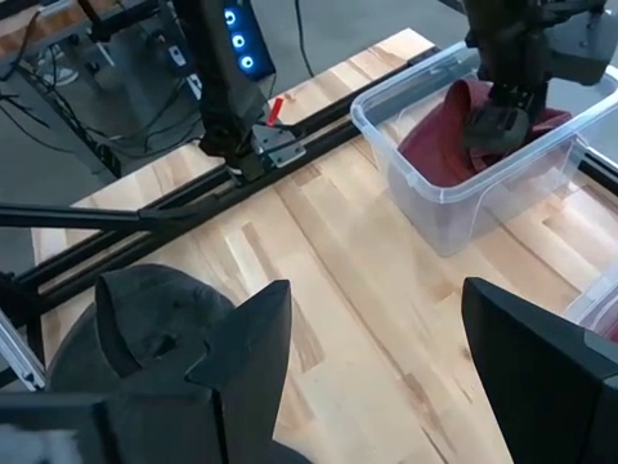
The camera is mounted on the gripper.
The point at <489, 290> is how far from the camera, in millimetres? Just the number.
96

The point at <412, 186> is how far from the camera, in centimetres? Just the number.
40.7

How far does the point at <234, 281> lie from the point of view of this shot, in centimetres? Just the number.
56.8

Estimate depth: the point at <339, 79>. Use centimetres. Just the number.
73.9

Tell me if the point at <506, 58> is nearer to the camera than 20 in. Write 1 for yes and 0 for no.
1

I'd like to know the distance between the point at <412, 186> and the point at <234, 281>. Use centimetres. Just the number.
27.9

